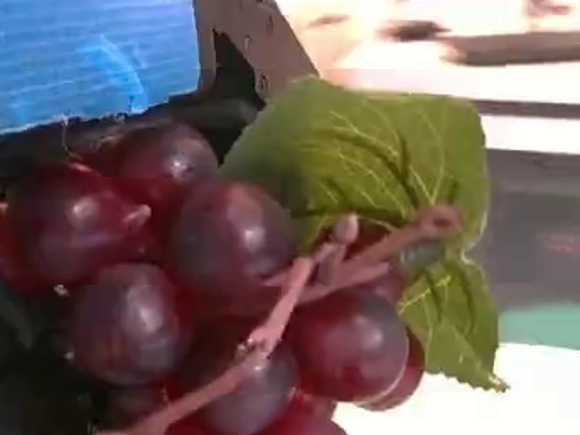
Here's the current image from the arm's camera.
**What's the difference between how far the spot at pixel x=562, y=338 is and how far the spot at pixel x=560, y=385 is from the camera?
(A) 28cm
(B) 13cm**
B

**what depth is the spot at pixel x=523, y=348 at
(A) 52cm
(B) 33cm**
B

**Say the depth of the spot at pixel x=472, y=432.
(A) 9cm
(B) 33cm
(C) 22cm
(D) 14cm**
B

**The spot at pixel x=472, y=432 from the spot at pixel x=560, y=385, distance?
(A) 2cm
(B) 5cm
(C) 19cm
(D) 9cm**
B

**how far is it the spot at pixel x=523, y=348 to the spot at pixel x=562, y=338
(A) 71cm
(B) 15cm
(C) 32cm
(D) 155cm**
B

